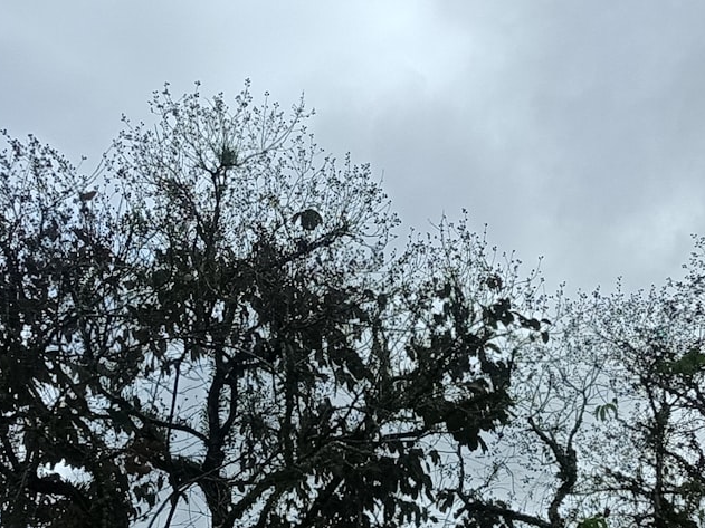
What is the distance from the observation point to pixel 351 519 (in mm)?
8117

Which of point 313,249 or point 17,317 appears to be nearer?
point 17,317

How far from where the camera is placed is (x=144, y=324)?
796cm

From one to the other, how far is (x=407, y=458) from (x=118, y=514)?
9.29 ft

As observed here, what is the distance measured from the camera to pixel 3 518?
23.9 ft

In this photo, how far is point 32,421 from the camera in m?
7.30

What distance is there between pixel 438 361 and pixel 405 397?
612mm

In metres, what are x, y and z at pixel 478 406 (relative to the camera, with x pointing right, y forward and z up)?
(1.28, 8.31, -1.45)

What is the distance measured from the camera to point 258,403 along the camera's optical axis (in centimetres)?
904

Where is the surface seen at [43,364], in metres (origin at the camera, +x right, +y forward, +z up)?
(-2.79, 7.34, -0.91)

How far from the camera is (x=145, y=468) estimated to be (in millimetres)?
7267

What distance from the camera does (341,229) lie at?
9734 millimetres

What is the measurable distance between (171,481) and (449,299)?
3.53 meters

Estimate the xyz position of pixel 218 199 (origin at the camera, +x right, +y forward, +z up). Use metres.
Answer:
(-1.61, 9.79, 0.78)

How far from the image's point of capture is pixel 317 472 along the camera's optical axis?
25.9 ft

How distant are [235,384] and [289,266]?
1500mm

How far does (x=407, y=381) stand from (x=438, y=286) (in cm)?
137

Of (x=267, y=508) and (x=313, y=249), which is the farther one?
(x=313, y=249)

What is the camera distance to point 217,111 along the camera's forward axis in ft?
31.7

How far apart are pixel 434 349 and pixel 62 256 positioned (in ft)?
12.8
